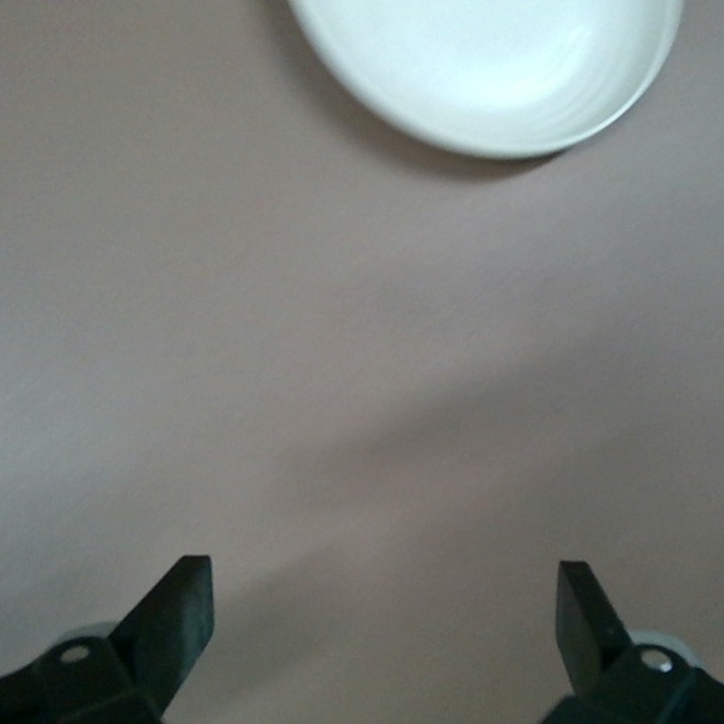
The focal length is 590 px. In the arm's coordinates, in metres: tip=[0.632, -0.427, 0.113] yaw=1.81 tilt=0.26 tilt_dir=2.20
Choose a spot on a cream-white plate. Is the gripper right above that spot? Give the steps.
Cream-white plate: at (493, 76)
Where the gripper would land: (342, 502)
Offset right in the image ≈ 0.078 m
Offset up in the image ≈ 0.210 m
Image right, in the arm's axes = (cos(yaw), sin(yaw)) = (cos(1.81), sin(1.81)) = (-0.237, 0.972)
Image up, in the arm's axes = (-sin(yaw), cos(yaw)) = (-0.972, -0.237)
Move = offset right × image right + offset up × image up = 0.078 × (-0.237, 0.972) + 0.210 × (-0.972, -0.237) = (-0.223, 0.026) m
New position = tip + move = (0.632, -0.427) + (-0.223, 0.026) = (0.409, -0.401) m
Distance to move = √((-0.223)² + 0.026²) = 0.225 m
Lined up (within 0.02 m)? 0.225 ≥ 0.02, so no
